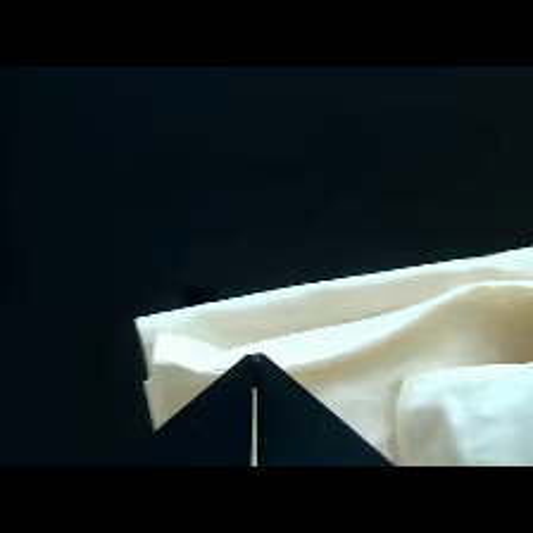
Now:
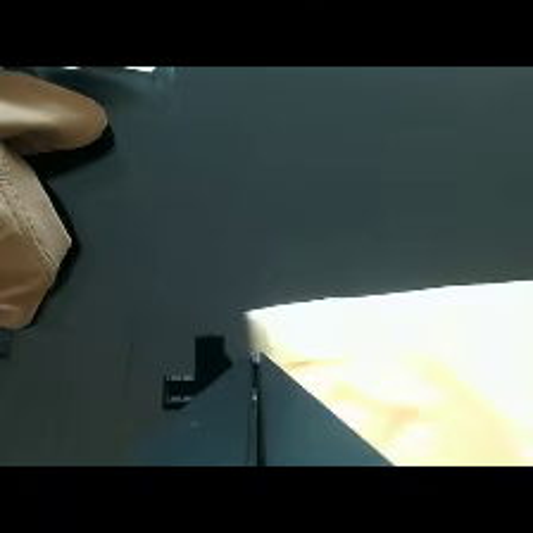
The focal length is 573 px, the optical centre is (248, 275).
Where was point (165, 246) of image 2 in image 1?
[70, 245]
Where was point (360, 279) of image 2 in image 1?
[292, 259]
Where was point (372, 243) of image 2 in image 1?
[302, 218]
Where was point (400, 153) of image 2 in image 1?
[326, 111]
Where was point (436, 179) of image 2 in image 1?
[368, 137]
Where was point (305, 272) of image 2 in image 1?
[230, 258]
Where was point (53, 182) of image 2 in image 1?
out of view
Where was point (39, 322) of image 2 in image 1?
out of view
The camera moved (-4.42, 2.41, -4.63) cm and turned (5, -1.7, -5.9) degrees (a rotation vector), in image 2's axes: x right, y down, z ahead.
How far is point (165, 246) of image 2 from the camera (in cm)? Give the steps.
Match in image 1: (70, 245)
Lens distortion: small
With the camera's turn undone = (70, 245) rotated by (-5, 1.7, 5.9) degrees = (90, 278)
Shift in x = 90 - 165 = -75 px
Pixels from centre = 90 - 248 = -158 px
Depth = (focal length * move right - pixels from centre * move ahead) / shift = (573 * (-4.42) - (-158) * (-4.63)) / (-75) = (-2532.66 - 731.54) / (-75) = -3264.2 / (-75) = 43.5 cm
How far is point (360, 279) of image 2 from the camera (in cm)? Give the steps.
Match in image 1: (292, 259)
Lens distortion: small
With the camera's turn undone = (292, 259) rotated by (-5, 1.7, 5.9) degrees = (308, 315)
Shift in x = 308 - 360 = -52 px
Pixels from centre = 308 - 248 = 60 px
Depth = (focal length * move right - pixels from centre * move ahead) / shift = (573 * (-4.42) - 60 * (-4.63)) / (-52) = (-2532.66 - (-277.8)) / (-52) = -2254.86 / (-52) = 43.4 cm
